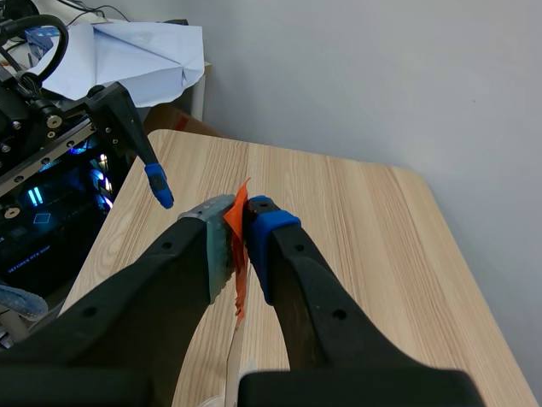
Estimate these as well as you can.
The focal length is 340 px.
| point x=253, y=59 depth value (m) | 0.848 |
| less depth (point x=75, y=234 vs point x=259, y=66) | point x=259, y=66 |
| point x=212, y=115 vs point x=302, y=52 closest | point x=302, y=52 |
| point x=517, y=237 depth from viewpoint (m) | 0.679 |
